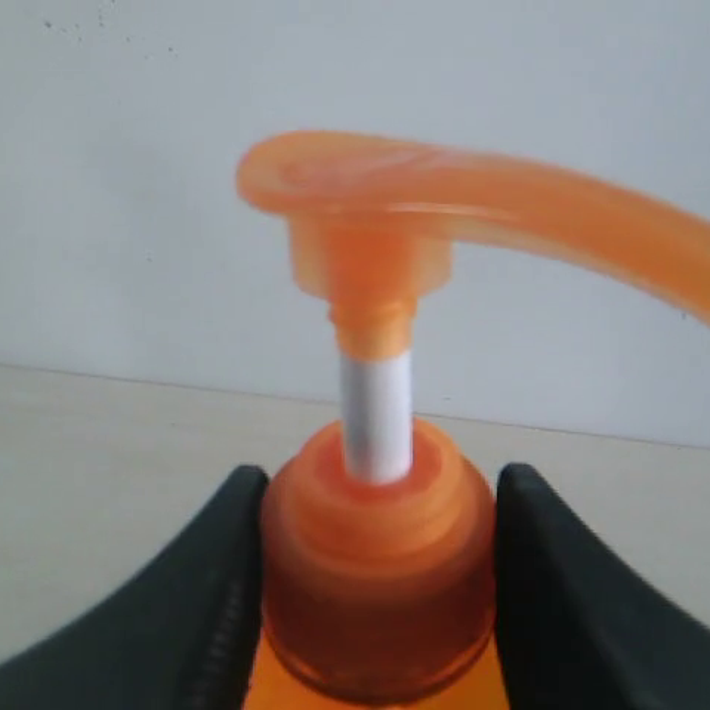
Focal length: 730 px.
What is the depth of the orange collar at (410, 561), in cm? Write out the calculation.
Real size ≈ 3.1 cm
Endpoints: (266, 565), (492, 560)
Apparent size = √((492 - 266)² + (565 - 560)²) = 226 px
Depth = focal length · real size / apparent size = 730 · 3.1 / 226 = 10.0 cm
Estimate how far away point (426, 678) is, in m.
0.09
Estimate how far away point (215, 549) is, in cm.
8.8
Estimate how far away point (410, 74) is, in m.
0.42
